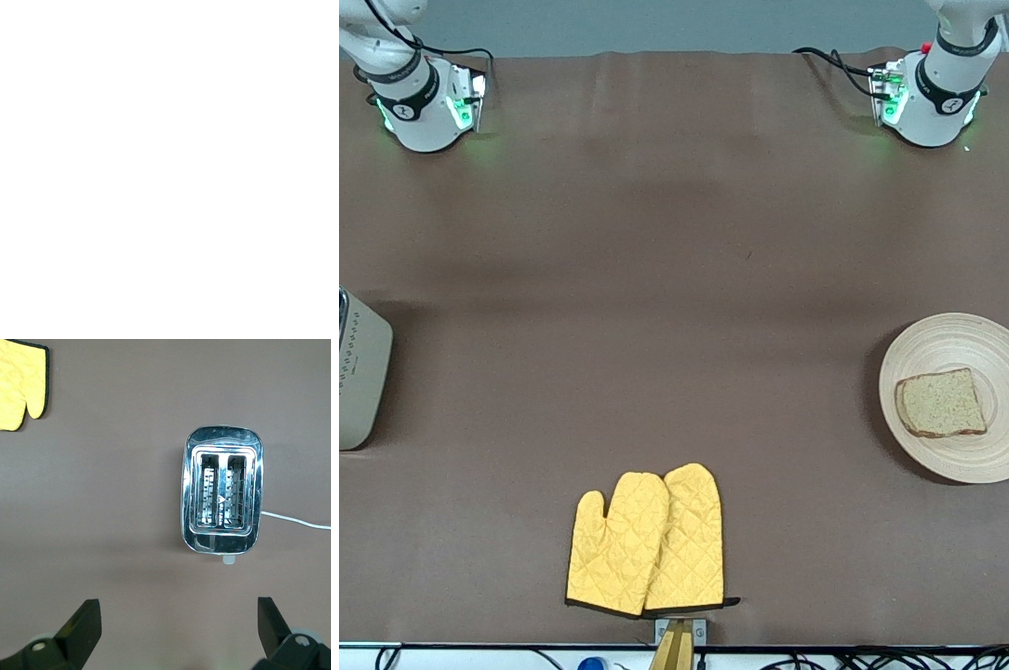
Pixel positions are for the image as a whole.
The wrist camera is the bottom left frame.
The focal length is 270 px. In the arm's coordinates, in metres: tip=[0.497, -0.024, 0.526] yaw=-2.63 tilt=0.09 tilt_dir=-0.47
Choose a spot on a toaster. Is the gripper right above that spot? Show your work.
Toaster: at (221, 497)
Where the gripper would land: (198, 528)
Gap right in the image ~ 0.044 m
Gap up in the image ~ 0.059 m
Image right, in the arm's axes = (cos(yaw), sin(yaw)) = (cos(-2.63), sin(-2.63)) = (-0.872, -0.490)
Image up, in the arm's axes = (-sin(yaw), cos(yaw)) = (0.490, -0.872)
Move = gap right * image right + gap up * image up = 0.044 * (-0.872, -0.490) + 0.059 * (0.490, -0.872) = (-0.009, -0.073) m
Goal = tip + move = (0.497, -0.024) + (-0.009, -0.073) = (0.488, -0.097) m
Length of the move = sqrt((-0.009)**2 + (-0.073)**2) = 0.074 m
Lined up (within 0.02 m)? 0.074 >= 0.02, so no
